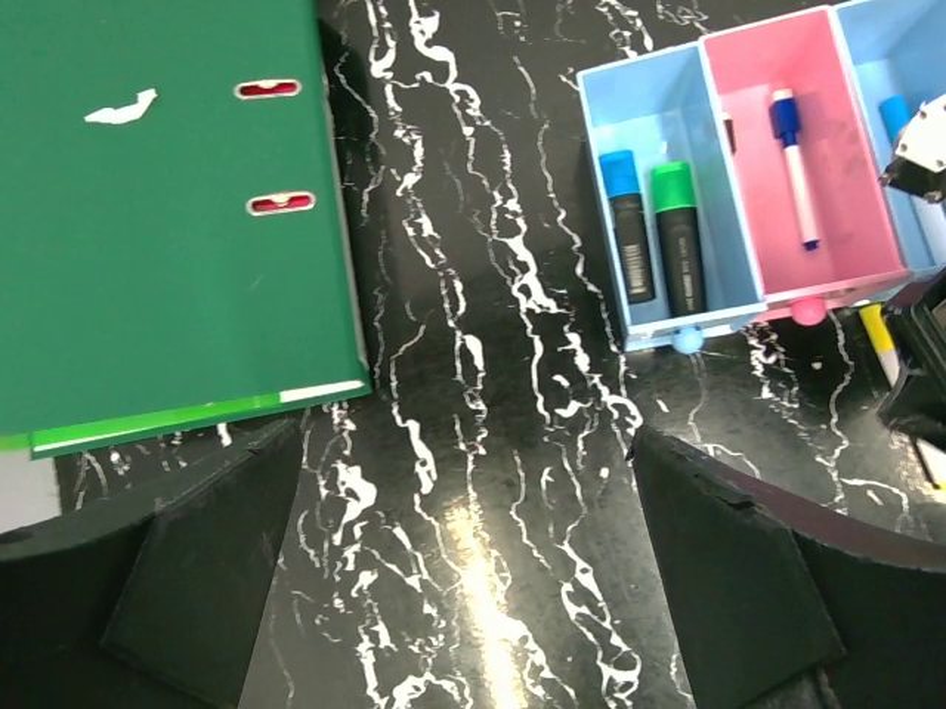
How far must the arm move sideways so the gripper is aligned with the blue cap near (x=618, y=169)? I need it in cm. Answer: 9.8 centimetres right.
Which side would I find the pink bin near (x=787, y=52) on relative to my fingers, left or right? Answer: Right.
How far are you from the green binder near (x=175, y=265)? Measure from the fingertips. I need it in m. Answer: ~0.277 metres.
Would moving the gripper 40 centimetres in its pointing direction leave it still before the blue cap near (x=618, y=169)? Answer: No.
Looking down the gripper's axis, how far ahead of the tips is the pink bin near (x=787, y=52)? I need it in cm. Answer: ~30.6 centimetres.
